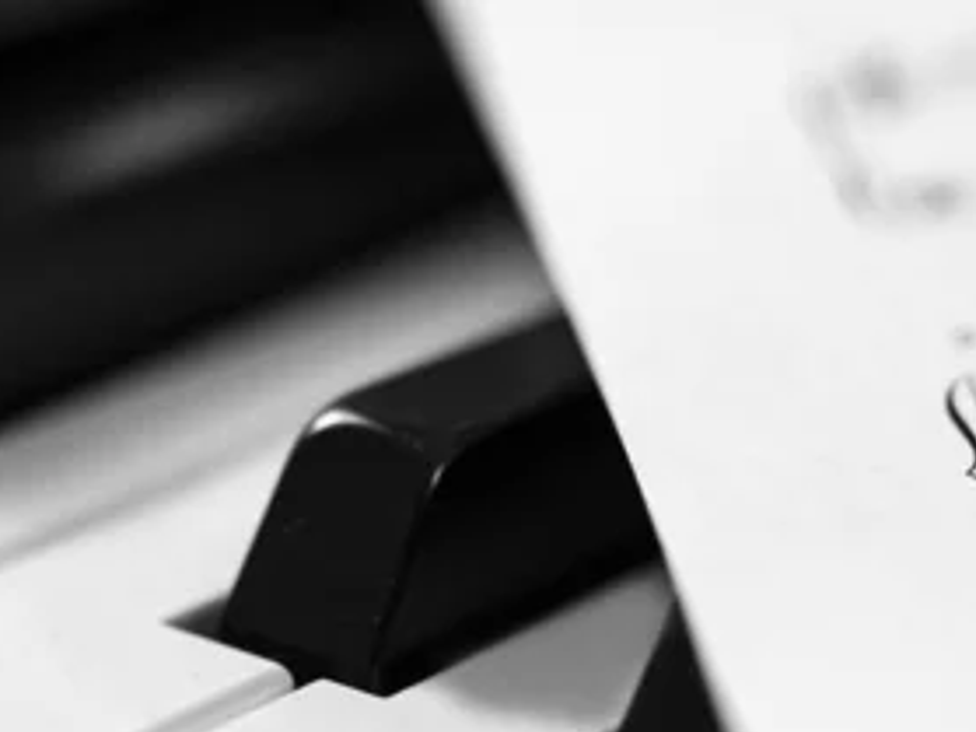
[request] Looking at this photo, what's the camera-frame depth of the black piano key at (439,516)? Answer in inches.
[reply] From the lens, the black piano key at (439,516) is about 13.6 inches away.
